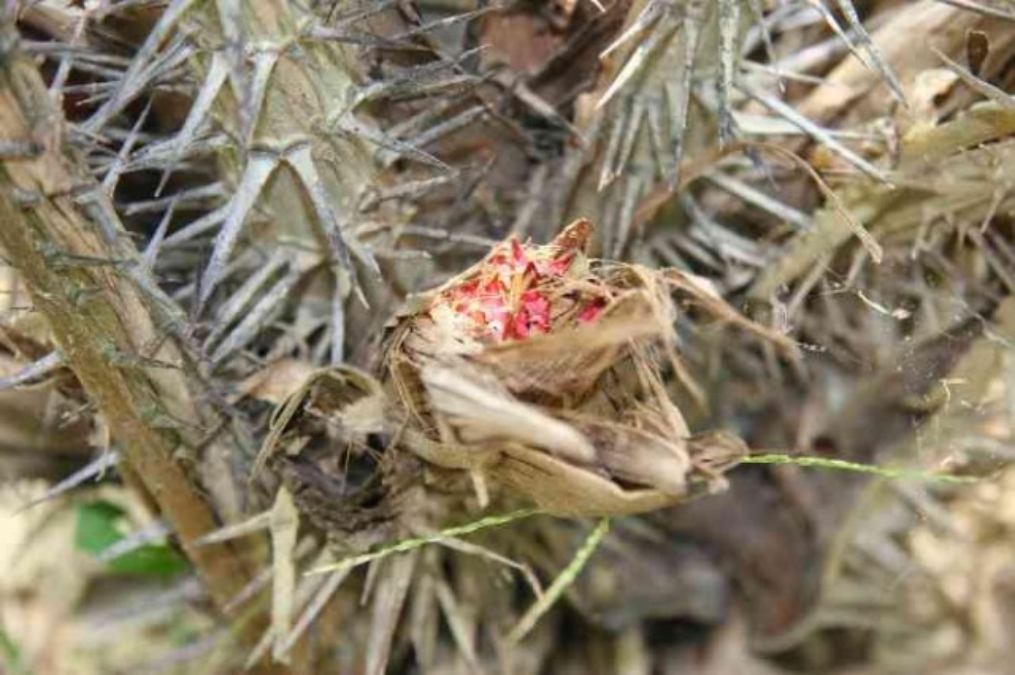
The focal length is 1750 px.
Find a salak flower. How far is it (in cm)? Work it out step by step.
Location: (522, 290)
Endpoints: (432, 314), (584, 270)
Apparent size = √((584 − 432)² + (314 − 270)²) = 158 px
Physical size ≈ 4.1 cm
Distance = focal length × physical size ÷ apparent size = 1750 × 4.1 ÷ 158 = 45.4 cm
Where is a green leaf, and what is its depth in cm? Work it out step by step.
Location: (111, 533)
Endpoints: (78, 515), (180, 572)
Apparent size = √((180 − 78)² + (572 − 515)²) = 117 px
Physical size ≈ 4.0 cm
Distance = focal length × physical size ÷ apparent size = 1750 × 4.0 ÷ 117 = 59.8 cm
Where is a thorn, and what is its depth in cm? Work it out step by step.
Location: (235, 221)
Endpoints: (195, 314), (267, 152)
Apparent size = √((267 − 195)² + (314 − 152)²) = 177 px
Physical size ≈ 4.6 cm
Distance = focal length × physical size ÷ apparent size = 1750 × 4.6 ÷ 177 = 45.5 cm
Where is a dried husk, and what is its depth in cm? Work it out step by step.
Location: (559, 396)
Endpoints: (387, 349), (743, 444)
Apparent size = √((743 − 387)² + (444 − 349)²) = 368 px
Physical size ≈ 9.0 cm
Distance = focal length × physical size ÷ apparent size = 1750 × 9.0 ÷ 368 = 42.8 cm
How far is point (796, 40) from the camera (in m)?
0.542
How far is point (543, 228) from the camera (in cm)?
54.5
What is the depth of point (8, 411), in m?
0.587
